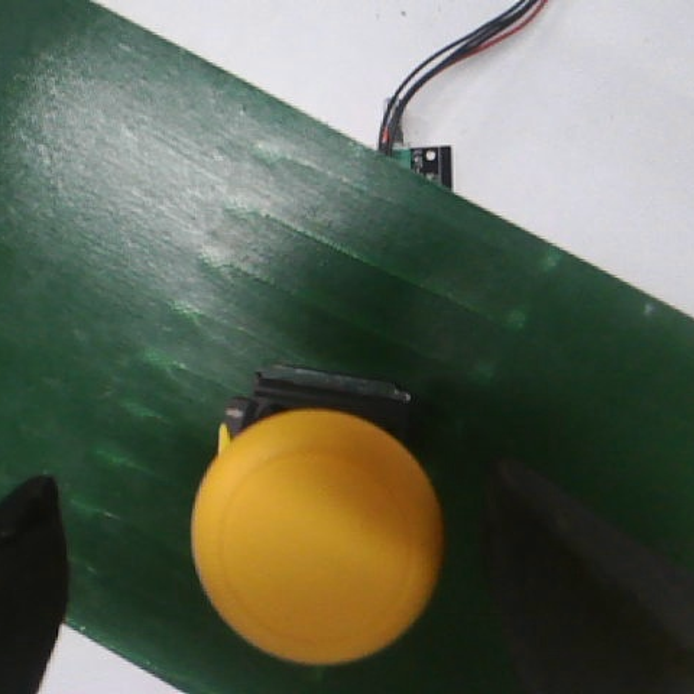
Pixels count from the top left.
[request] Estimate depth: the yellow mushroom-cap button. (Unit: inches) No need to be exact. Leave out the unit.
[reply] 4
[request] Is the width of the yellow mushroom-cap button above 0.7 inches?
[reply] yes
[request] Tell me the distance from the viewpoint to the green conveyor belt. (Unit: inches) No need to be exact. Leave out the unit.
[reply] 7
